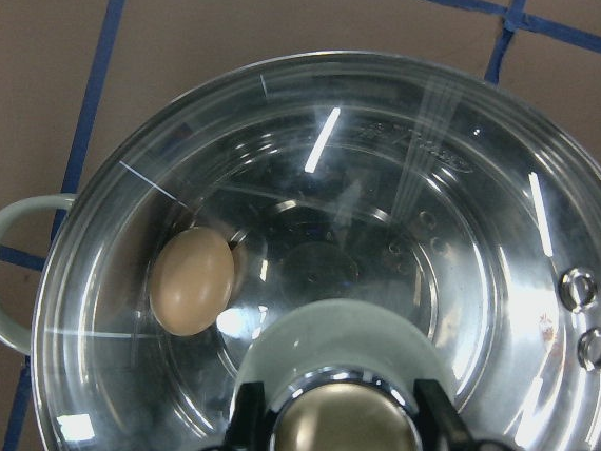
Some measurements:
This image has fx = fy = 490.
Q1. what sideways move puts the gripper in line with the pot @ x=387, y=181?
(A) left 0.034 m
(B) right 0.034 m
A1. B

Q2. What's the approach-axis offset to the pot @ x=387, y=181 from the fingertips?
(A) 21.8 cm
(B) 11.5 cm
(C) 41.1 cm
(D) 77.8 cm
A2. B

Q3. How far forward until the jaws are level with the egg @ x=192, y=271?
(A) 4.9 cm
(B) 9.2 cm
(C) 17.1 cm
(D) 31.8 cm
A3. B

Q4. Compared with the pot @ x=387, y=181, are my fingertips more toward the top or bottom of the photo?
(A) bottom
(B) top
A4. A

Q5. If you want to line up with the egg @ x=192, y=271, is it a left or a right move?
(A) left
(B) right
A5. A

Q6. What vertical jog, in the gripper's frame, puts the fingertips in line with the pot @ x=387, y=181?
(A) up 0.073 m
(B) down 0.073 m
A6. A

